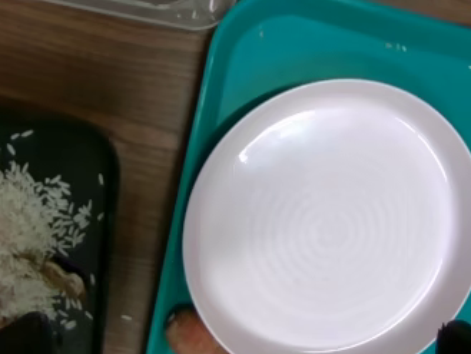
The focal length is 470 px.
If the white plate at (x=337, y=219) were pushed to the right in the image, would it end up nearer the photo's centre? no
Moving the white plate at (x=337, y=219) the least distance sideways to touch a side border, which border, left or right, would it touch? right
